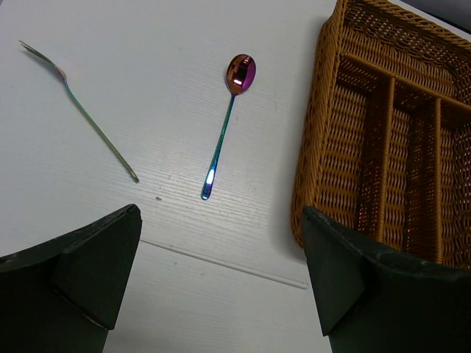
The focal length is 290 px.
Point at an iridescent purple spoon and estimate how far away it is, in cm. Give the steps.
Location: (241, 70)
Opposite edges: (200, 193), (247, 55)
Apparent size = √((247 - 200)² + (193 - 55)²) = 146 px
Actual size ≈ 20.2 cm
Distance from the camera = focal length × actual size / apparent size = 290 × 20.2 / 146 = 40.1 cm
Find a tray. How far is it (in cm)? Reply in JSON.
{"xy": [385, 161], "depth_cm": 38.2}
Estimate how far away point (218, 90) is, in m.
0.405
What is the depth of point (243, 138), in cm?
39.8
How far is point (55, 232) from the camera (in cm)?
31.7
